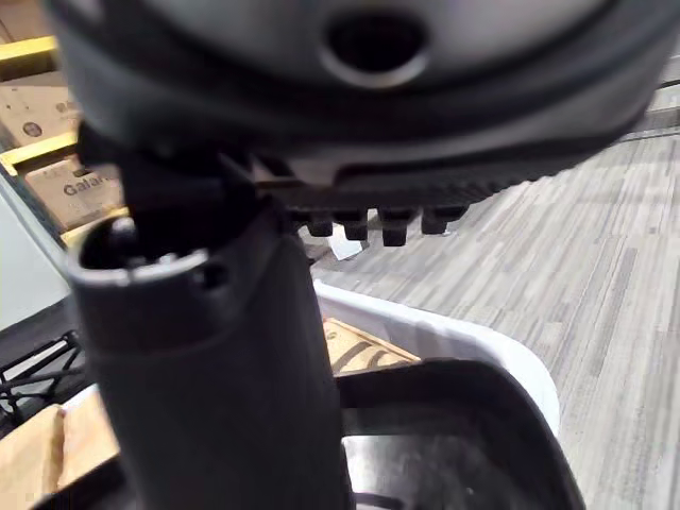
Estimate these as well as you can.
the point at (305, 213) ↔ the housing at (447, 437) distance: 0.15 metres
the housing at (447, 437)-to-point at (610, 208) depth gap: 1.10 metres
less depth (the point at (431, 248) vs the point at (305, 213)): the point at (305, 213)
the point at (442, 407) distance to camera: 0.18 metres
